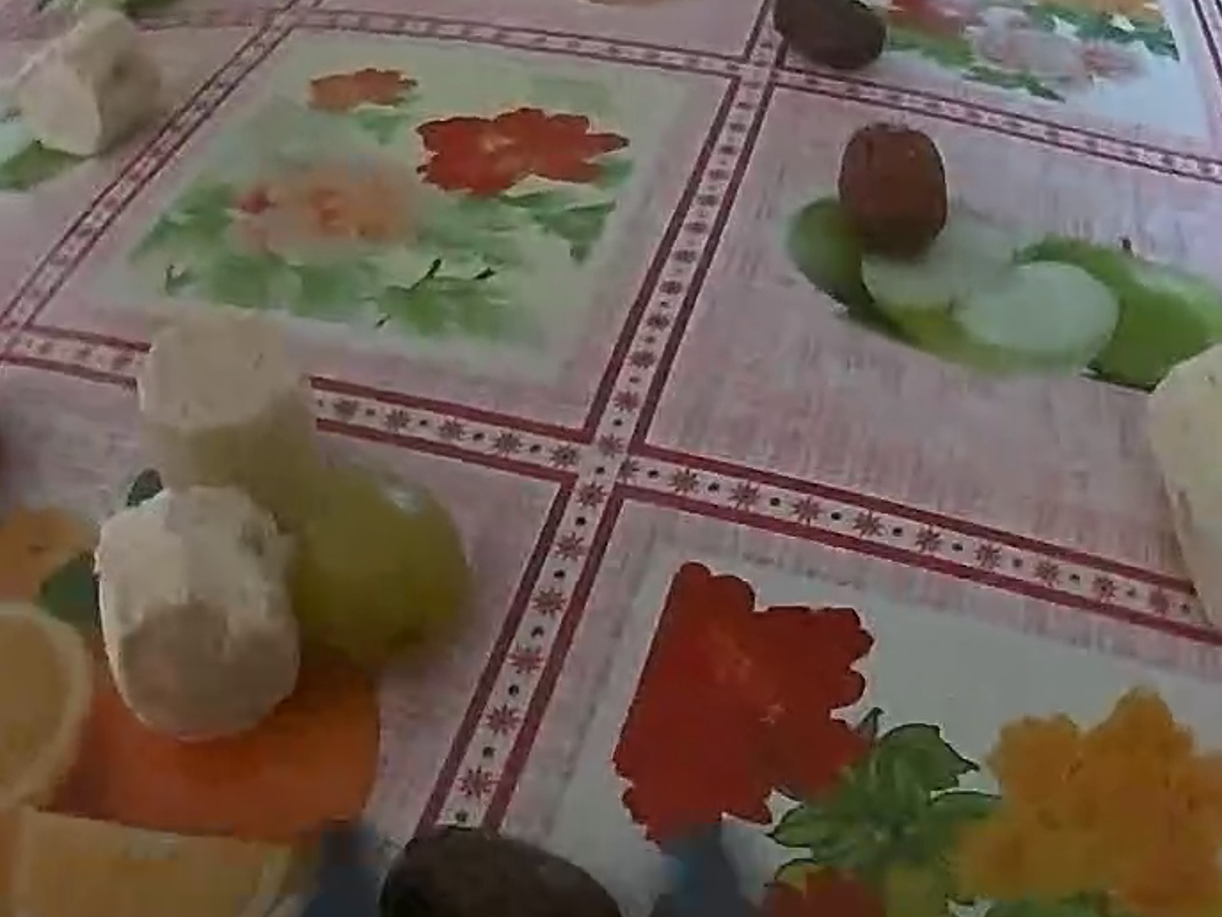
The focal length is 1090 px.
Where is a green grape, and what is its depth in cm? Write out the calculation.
Position in the image: (375, 569)
Edges: (296, 535), (462, 610)
Span in pixels = √((462 - 296)² + (610 - 535)²) = 182 px
Actual span ≈ 2.3 cm
Depth = focal length × actual span / span in pixels = 1090 × 2.3 / 182 = 13.8 cm
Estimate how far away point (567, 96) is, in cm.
22.4
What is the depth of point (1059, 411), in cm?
16.3
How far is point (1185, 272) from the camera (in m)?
0.179
